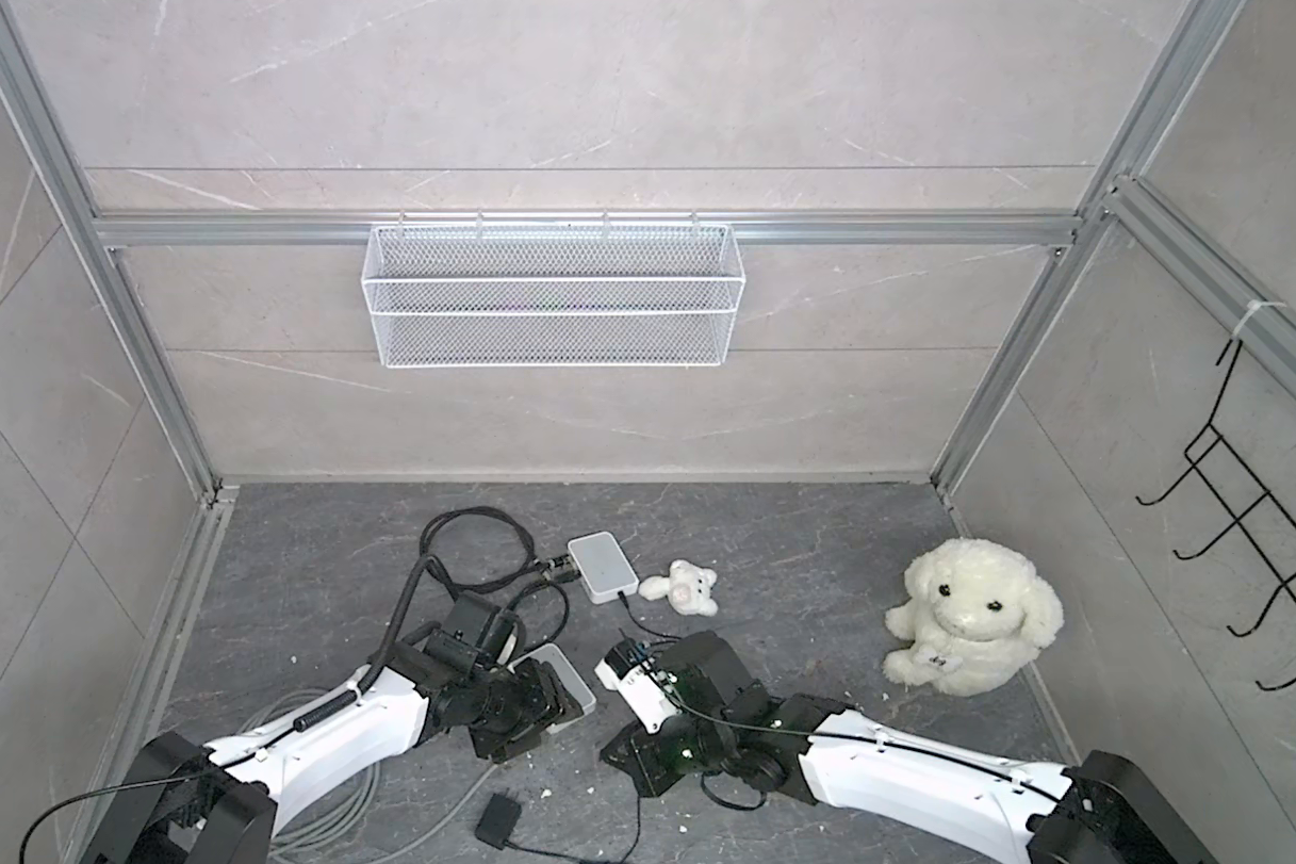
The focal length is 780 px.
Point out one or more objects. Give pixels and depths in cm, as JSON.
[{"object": "large coiled black cable", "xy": [450, 515], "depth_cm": 118.7}, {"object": "large white plush dog", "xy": [972, 620], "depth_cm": 86.9}, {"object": "small white plush toy", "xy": [686, 587], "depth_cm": 105.2}, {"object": "white wire mesh basket", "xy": [551, 305], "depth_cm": 96.3}]
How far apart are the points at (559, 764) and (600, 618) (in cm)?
22.0
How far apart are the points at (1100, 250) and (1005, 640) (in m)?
0.49
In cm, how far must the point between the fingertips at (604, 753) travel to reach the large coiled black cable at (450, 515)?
47.9
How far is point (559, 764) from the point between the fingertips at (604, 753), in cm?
9.6
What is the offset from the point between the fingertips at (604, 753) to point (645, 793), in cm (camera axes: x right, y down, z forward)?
3.3, 1.2, -9.9
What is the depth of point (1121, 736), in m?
0.93
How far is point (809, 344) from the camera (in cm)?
109.3
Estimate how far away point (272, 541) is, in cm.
116.5
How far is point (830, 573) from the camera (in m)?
1.12
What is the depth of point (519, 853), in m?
0.86
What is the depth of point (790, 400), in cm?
116.0
